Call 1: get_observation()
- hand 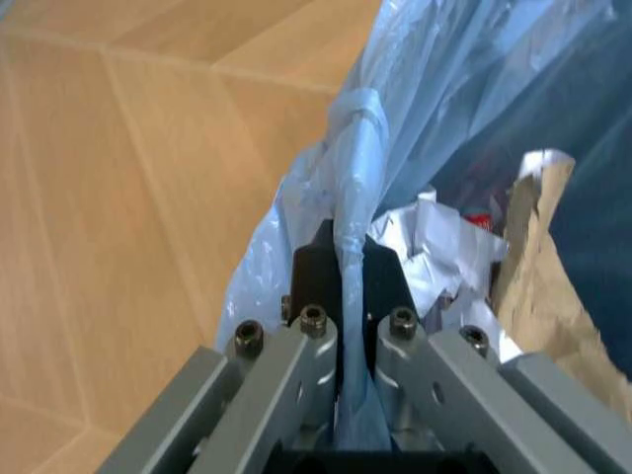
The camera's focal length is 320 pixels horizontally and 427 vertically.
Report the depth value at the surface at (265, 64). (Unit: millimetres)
513

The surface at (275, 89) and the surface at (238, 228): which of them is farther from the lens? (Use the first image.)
surface at (275, 89)

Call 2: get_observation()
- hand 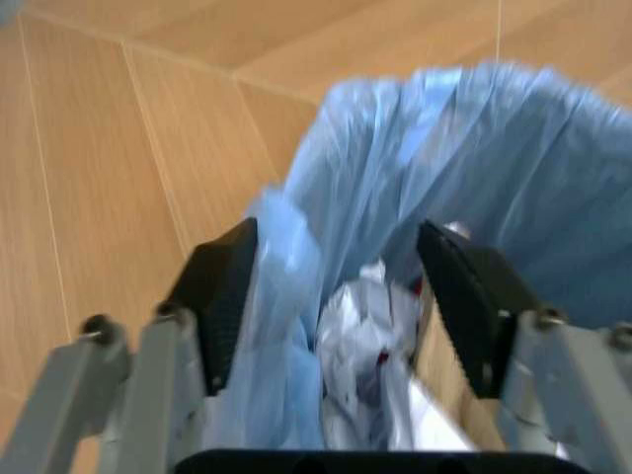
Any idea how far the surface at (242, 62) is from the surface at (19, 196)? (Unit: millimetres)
352

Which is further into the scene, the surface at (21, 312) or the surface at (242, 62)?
surface at (242, 62)

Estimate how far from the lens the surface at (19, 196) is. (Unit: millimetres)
448

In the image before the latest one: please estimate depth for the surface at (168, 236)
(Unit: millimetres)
423

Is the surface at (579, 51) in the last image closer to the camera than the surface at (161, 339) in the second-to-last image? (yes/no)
No

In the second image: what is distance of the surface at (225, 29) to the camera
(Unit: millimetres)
558

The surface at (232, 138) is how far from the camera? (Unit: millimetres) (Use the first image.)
469

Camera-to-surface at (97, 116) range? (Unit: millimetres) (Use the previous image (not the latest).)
502

